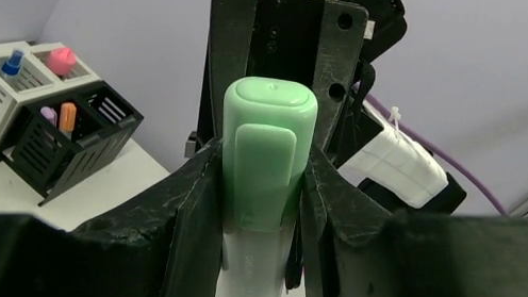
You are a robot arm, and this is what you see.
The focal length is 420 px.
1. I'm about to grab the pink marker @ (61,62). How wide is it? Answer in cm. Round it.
5
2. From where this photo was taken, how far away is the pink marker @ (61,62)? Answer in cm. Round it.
72
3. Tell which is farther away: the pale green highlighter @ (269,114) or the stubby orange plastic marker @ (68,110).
stubby orange plastic marker
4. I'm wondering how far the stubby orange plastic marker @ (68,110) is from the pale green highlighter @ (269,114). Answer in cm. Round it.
66
